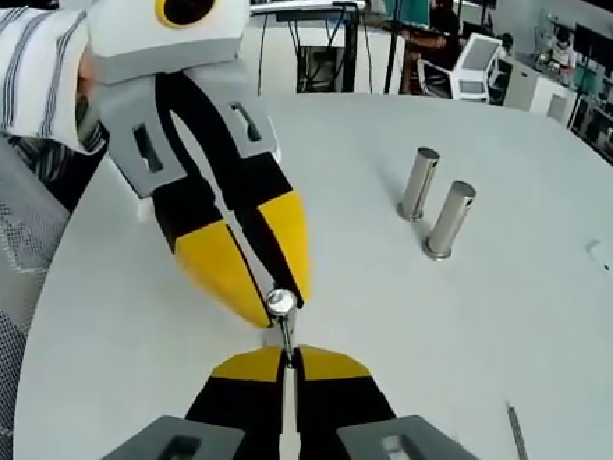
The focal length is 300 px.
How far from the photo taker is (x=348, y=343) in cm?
17.0

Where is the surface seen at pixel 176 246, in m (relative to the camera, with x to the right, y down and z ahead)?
(-0.048, 0.006, 0.102)

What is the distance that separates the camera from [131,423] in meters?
0.12

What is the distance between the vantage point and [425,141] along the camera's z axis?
0.38 metres

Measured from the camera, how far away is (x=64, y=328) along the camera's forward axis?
0.15 m

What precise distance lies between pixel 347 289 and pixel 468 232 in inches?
5.47

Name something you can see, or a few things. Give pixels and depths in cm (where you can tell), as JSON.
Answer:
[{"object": "metal pin", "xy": [283, 301], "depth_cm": 11.9}, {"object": "thin cotter pin", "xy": [287, 333]}]

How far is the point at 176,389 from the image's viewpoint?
13.8 cm

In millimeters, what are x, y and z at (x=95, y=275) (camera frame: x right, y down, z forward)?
(-164, 38, 187)

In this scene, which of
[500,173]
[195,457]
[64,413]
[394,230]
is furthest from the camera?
[500,173]

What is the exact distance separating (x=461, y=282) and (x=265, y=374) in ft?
0.59

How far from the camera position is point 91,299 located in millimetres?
172

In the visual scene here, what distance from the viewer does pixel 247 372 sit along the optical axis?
3.37 inches

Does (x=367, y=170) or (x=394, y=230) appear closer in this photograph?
(x=394, y=230)

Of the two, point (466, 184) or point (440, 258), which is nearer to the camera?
point (466, 184)

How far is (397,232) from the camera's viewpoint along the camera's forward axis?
24.5 centimetres

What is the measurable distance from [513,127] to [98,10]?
700 mm

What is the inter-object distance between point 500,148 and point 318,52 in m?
2.23
